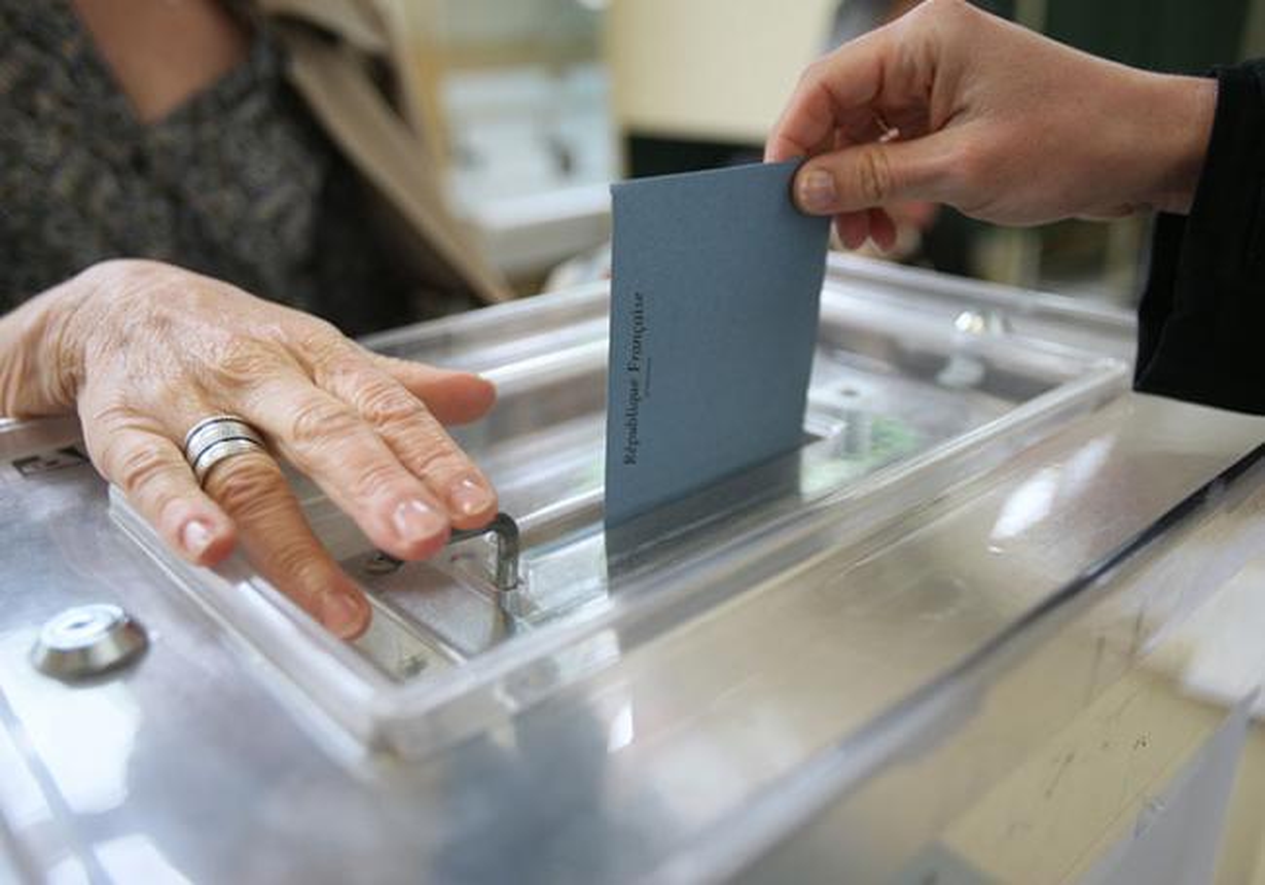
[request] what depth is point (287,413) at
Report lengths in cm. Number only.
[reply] 44.7
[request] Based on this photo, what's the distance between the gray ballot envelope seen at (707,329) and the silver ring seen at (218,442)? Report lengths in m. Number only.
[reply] 0.154
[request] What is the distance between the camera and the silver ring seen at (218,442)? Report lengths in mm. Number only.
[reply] 446
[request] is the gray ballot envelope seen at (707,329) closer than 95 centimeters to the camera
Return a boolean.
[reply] true
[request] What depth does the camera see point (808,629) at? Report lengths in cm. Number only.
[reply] 39.2
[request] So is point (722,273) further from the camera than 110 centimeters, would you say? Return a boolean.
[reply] false
